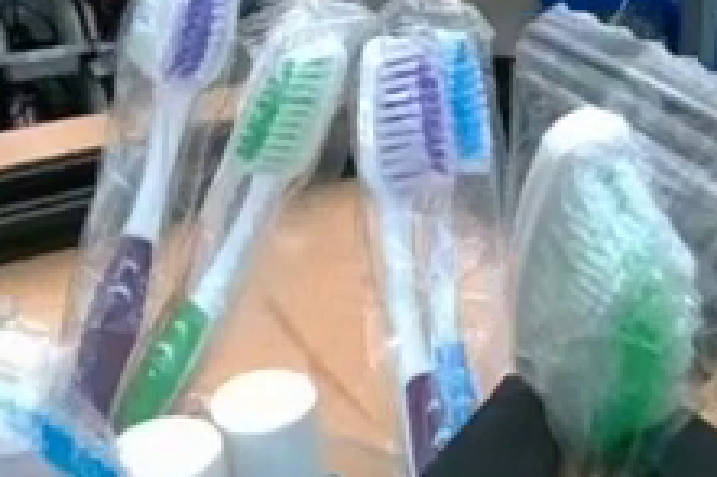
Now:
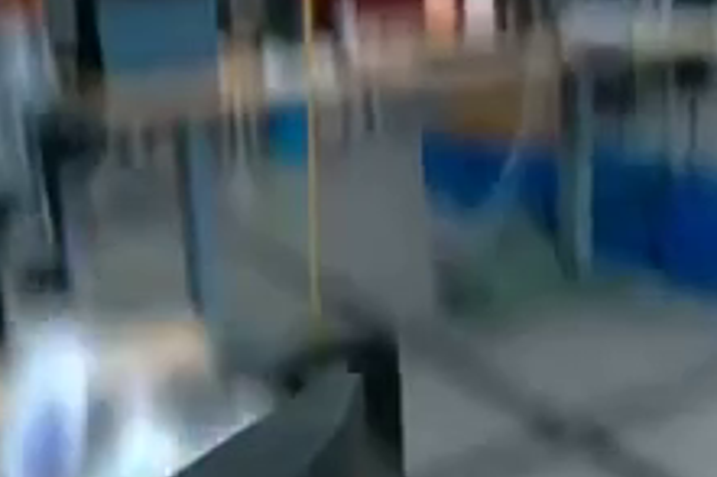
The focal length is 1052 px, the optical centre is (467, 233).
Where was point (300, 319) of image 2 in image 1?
hidden
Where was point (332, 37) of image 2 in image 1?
out of view
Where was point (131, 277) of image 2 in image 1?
hidden
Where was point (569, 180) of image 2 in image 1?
out of view
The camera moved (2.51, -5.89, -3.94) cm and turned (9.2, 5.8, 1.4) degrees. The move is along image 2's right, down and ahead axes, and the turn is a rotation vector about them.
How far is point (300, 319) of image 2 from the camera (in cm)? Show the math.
Match in image 1: hidden, so can't triangulate
Estimated depth: about 300.4 cm
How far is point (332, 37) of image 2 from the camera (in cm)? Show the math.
Match in image 1: out of view, so can't triangulate
Estimated depth: about 260.2 cm
